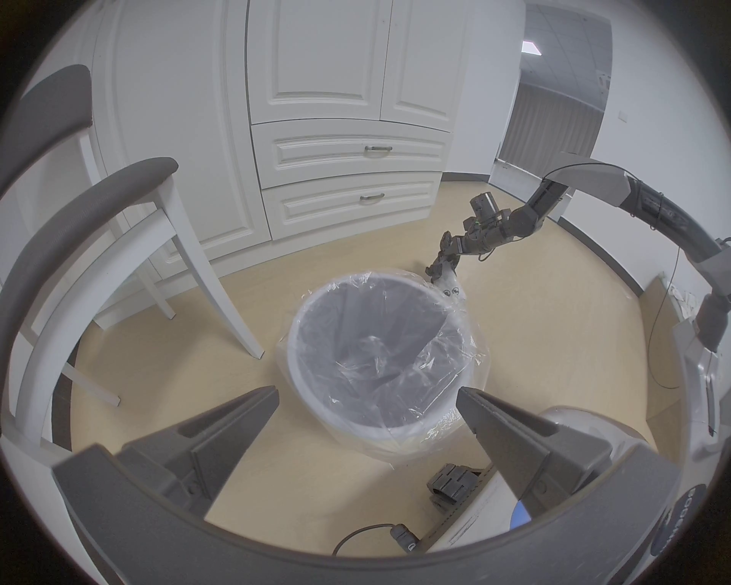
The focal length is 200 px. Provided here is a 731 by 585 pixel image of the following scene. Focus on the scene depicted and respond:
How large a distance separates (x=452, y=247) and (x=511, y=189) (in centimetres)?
251.4

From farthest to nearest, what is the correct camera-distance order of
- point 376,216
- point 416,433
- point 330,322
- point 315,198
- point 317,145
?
point 376,216, point 315,198, point 317,145, point 330,322, point 416,433

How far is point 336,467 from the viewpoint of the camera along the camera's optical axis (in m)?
0.299

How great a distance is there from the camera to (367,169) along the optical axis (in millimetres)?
624

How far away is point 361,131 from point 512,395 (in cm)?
87.8

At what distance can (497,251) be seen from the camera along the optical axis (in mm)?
865

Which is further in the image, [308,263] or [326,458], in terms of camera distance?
[308,263]

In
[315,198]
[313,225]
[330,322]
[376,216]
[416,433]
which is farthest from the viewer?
[376,216]

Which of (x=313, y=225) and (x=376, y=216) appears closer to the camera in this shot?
(x=313, y=225)

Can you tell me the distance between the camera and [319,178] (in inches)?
22.34

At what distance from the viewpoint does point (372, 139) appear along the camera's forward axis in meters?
0.550

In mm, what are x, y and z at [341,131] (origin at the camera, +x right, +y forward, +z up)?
(-72, 486, 486)

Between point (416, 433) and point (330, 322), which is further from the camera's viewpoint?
point (330, 322)

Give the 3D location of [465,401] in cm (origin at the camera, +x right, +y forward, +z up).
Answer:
(4.7, 7.9, -5.1)

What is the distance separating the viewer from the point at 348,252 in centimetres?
74.5

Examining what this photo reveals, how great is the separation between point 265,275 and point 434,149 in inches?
32.80

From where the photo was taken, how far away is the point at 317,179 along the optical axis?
0.566 metres

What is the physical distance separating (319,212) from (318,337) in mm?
516

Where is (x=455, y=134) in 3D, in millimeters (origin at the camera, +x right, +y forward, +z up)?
(761, 1284, 1332)

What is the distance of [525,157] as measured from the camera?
13.844 feet

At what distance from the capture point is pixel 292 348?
216 millimetres

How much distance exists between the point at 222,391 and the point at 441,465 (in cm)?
50.5

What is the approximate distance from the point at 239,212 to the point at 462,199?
4.782 ft
